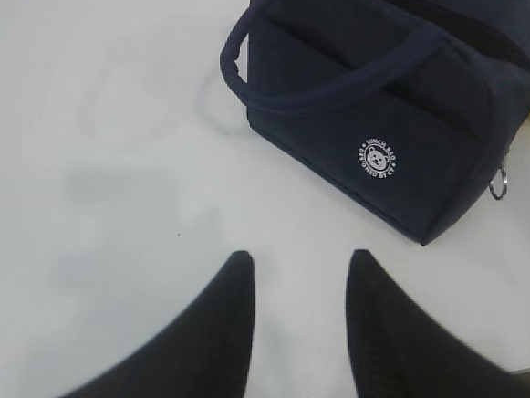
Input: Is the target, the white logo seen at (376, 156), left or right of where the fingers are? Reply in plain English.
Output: To reach the white logo seen at (376, 156), the hand has to go right.
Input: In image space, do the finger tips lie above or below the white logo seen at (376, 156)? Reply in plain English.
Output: The finger tips appear below the white logo seen at (376, 156) in the camera image.
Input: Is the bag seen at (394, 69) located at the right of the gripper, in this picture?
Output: yes
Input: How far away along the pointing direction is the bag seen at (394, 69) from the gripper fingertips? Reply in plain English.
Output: The bag seen at (394, 69) lies ahead of the gripper tips, along the gripper axis, by 8.1 inches.
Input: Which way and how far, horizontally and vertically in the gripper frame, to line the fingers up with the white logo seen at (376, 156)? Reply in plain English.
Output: To line the gripper up with the white logo seen at (376, 156) in its own frame, it should move 2.7 inches to the right and 2.2 inches down.
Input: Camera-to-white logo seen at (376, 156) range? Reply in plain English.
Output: The white logo seen at (376, 156) has a depth from the camera of 15.2 inches.
